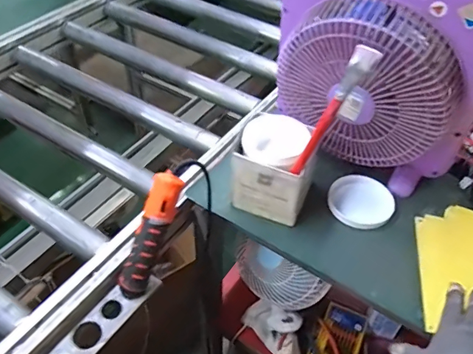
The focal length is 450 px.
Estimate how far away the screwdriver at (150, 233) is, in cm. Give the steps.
Edges: (172, 172), (128, 298)
Actual span parallel to the image plane ~ 18.8 cm
Span in the image = sqrt((172 - 128)**2 + (298 - 172)**2) = 133 px
Distance from the camera = focal length * actual span / span in the image = 450 * 18.8 / 133 = 63.6 cm
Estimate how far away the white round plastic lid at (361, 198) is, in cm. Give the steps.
Edges: (327, 203), (395, 203)
Actual span parallel to the image plane ~ 10.8 cm
Span in the image = 395 - 327 = 68 px
Distance from the camera = focal length * actual span / span in the image = 450 * 10.8 / 68 = 71.5 cm
